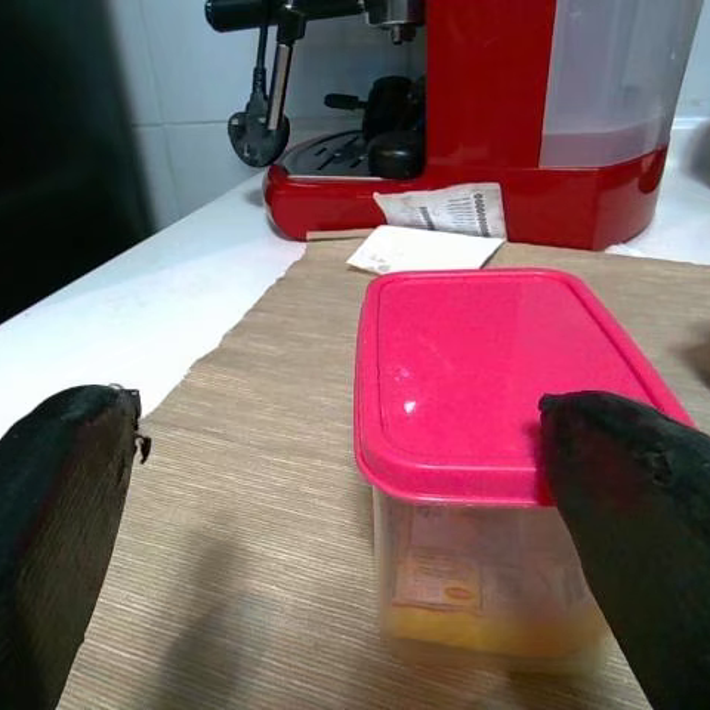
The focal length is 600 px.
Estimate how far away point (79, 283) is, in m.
0.385
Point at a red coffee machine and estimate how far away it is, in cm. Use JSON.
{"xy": [545, 99], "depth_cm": 32.1}
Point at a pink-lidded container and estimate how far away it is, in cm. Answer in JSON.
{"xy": [460, 348], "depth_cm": 14.0}
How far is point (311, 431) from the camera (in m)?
0.222
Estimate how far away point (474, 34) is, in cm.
31.8
